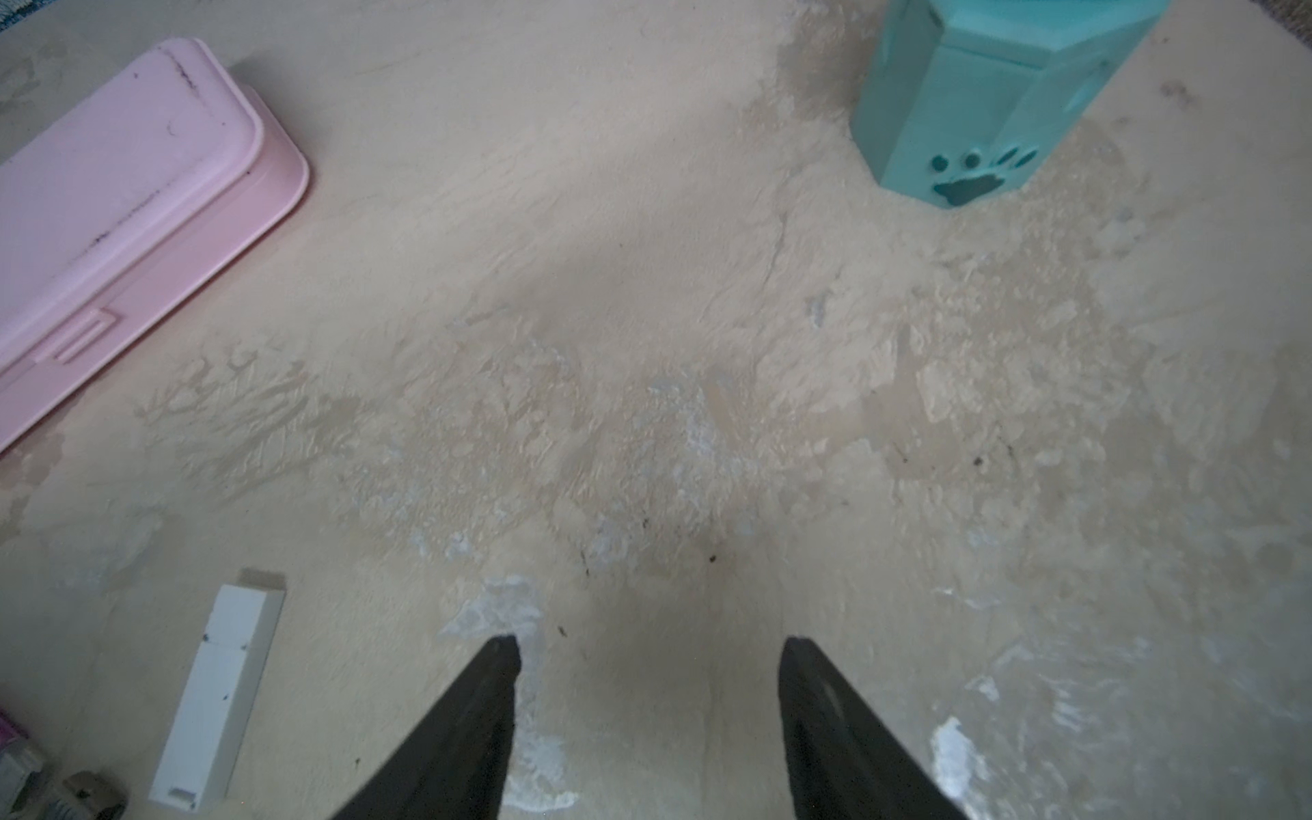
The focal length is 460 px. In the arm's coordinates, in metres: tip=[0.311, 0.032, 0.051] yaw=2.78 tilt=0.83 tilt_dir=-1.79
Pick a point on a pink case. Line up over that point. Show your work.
Pink case: at (121, 213)
Going straight down, the gripper lands at: (672, 648)
Offset right in the image ≈ -0.200 m
Offset up in the image ≈ 0.135 m
Image right, in the arm's axes = (cos(yaw), sin(yaw)) = (cos(2.78), sin(2.78)) = (-0.935, 0.354)
Image up, in the arm's axes = (-sin(yaw), cos(yaw)) = (-0.354, -0.935)
Move = offset right * image right + offset up * image up = -0.200 * (-0.935, 0.354) + 0.135 * (-0.354, -0.935) = (0.139, -0.197) m
Target = tip + move = (0.311, 0.032) + (0.139, -0.197) = (0.450, -0.165) m
Length of the move = sqrt(0.139^2 + (-0.197)^2) = 0.241 m
Already lined up (within 0.02 m)? 0.241 >= 0.02, so no
